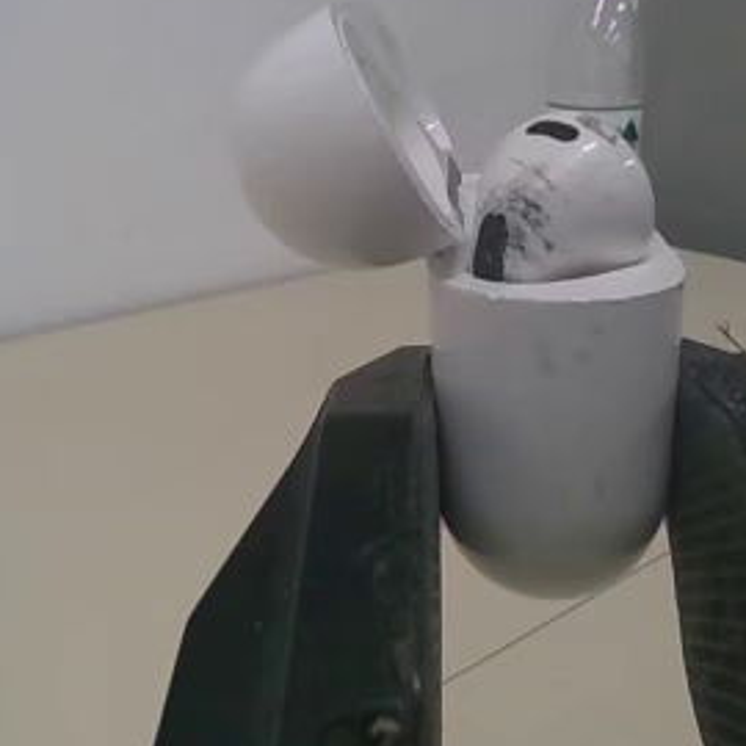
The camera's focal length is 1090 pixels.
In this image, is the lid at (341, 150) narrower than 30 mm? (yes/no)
yes
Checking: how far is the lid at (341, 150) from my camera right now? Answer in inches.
approximately 3.0 in
